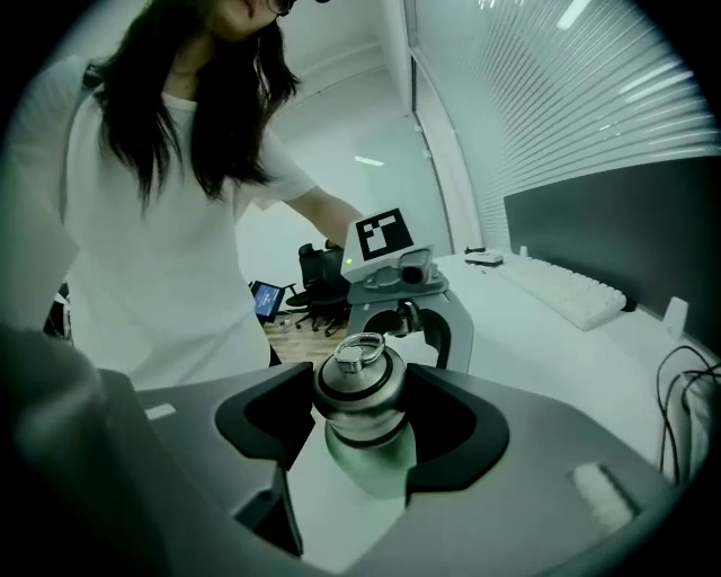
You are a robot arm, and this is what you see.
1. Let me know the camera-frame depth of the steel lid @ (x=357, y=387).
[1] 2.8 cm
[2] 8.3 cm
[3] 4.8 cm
2
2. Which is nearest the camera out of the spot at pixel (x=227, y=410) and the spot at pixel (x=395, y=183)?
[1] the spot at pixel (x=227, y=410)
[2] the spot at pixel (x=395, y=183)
1
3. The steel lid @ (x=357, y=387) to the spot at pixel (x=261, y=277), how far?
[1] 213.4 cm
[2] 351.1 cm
2
